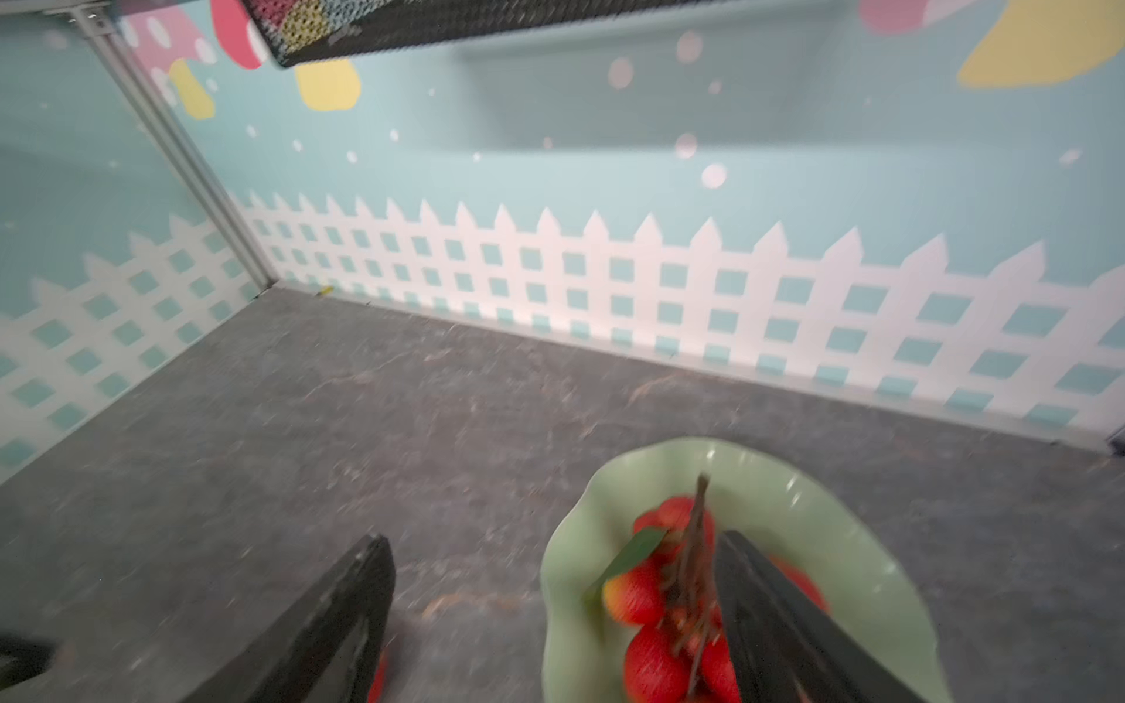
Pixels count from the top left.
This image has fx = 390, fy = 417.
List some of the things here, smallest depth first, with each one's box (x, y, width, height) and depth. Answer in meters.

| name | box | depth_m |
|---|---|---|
| red fruit | [700, 637, 41, 66] | 0.216 |
| red fruit | [602, 561, 63, 64] | 0.248 |
| red fruit | [656, 496, 59, 51] | 0.263 |
| light green bowl | [541, 438, 411, 265] | 0.293 |

